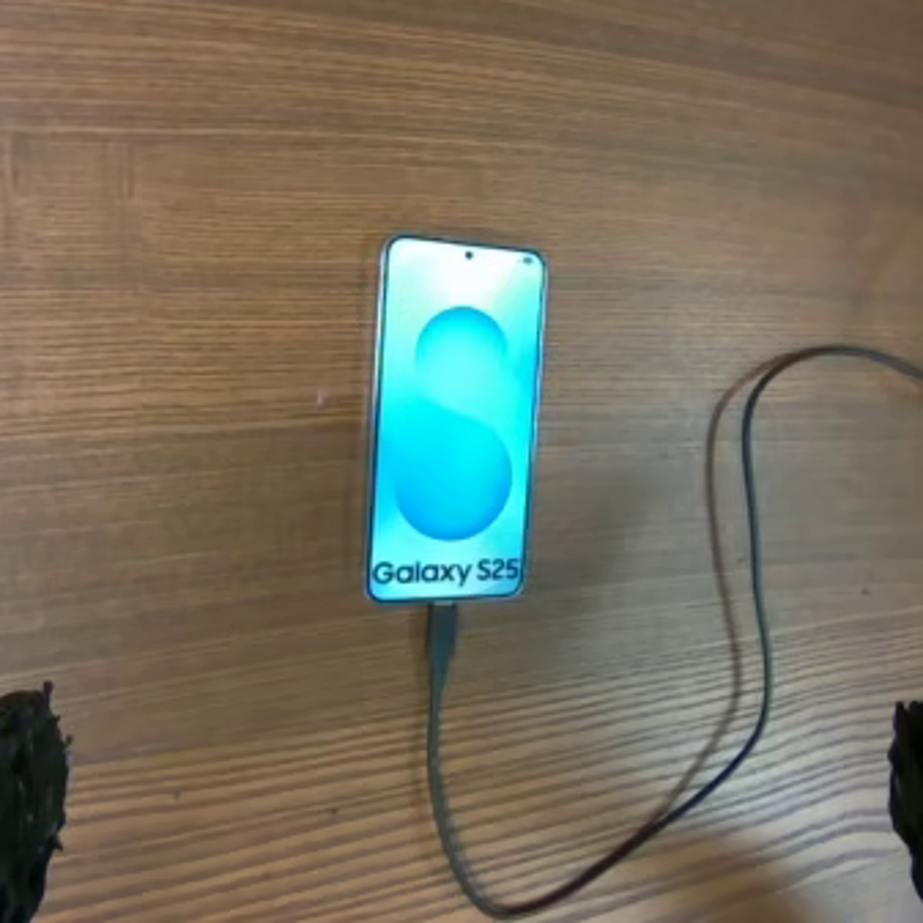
**How broad is the phone (inches)?**
Looks like 2.7 inches.

**Longest side of the phone — how long (inches)?**
Somewhere around 5.6 inches.

**What depth does the camera see the phone at (inches)?**
The depth is 14.0 inches.

